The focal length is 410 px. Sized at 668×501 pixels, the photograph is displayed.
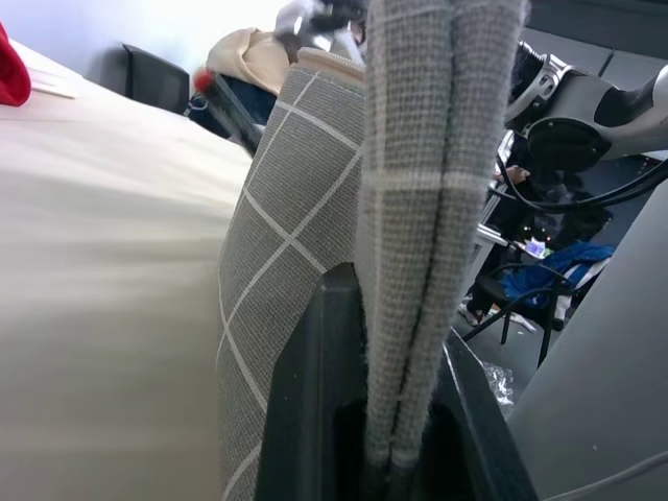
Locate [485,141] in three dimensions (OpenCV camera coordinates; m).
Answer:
(0.021, -0.015, 0.056)

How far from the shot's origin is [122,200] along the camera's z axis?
304 millimetres

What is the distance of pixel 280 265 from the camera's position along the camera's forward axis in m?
0.116

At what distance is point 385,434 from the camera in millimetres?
58

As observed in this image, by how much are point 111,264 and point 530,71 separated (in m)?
0.353

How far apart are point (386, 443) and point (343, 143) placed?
8.4 centimetres

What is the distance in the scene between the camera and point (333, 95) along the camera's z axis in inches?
5.14

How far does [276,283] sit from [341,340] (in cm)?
5.2

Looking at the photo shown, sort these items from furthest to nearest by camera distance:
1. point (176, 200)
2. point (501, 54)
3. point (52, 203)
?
point (176, 200) > point (52, 203) > point (501, 54)

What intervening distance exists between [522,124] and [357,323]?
36.5cm

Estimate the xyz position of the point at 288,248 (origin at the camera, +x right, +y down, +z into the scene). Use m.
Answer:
(-0.012, -0.001, 0.116)

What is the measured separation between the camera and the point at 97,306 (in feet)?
0.603

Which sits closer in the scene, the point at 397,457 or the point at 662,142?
the point at 397,457

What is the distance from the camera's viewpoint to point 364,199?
61 millimetres

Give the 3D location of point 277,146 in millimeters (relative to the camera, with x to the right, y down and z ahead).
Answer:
(-19, -36, 139)

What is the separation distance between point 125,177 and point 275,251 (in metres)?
0.287

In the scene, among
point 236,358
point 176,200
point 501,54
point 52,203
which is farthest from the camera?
point 176,200

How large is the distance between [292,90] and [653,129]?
312 mm

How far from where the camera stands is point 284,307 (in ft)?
0.363

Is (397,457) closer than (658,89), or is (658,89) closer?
(397,457)

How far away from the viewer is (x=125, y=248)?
9.51 inches

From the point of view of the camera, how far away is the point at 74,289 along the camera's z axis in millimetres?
188

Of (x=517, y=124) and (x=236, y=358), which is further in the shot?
(x=517, y=124)
